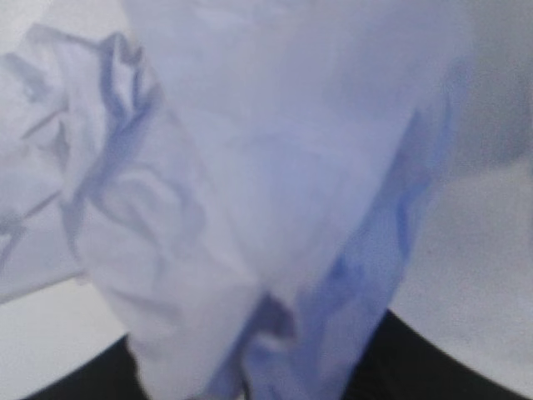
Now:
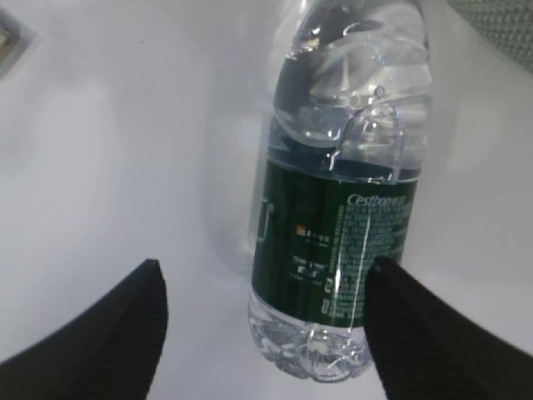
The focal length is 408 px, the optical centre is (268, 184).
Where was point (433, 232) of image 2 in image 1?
out of view
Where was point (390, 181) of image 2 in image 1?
out of view
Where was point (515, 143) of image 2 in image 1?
out of view
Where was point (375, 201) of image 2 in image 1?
out of view
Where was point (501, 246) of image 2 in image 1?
out of view
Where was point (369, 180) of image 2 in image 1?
out of view
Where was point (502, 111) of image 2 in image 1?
out of view
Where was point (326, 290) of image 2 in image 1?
out of view
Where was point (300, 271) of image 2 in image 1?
out of view
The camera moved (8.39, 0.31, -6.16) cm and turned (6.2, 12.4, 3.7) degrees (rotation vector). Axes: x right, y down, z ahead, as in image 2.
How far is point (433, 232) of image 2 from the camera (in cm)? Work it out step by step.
Match in image 1: out of view, so can't triangulate
Estimated depth ≈ 20.8 cm
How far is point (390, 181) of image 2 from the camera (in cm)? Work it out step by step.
Match in image 1: out of view, so can't triangulate
Estimated depth ≈ 13.7 cm
